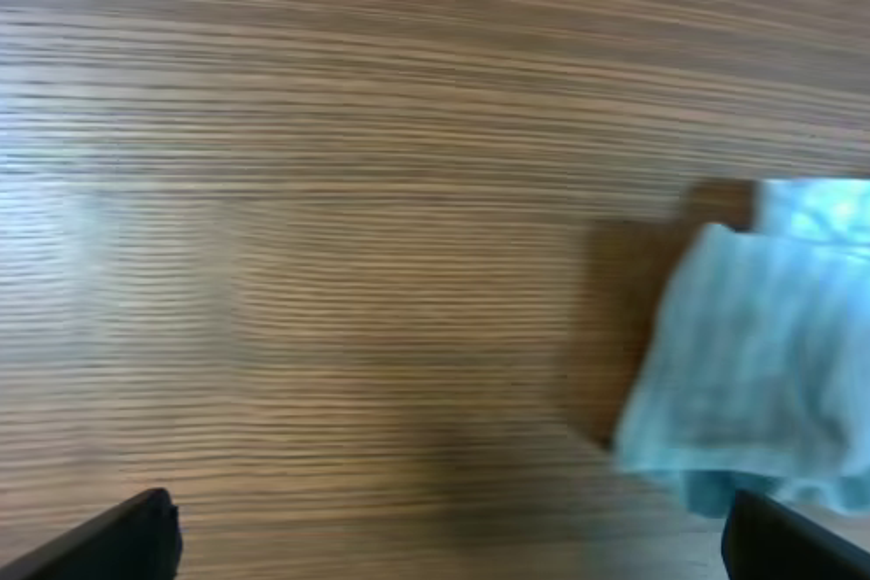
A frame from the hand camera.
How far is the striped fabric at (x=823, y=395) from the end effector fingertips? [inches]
Distance is 5.9 inches.
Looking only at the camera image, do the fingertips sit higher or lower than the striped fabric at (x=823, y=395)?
The fingertips are lower in the camera image.
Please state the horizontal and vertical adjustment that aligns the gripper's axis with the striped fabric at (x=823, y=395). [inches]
It's 4.7 inches right and 1.2 inches down in the gripper's frame.
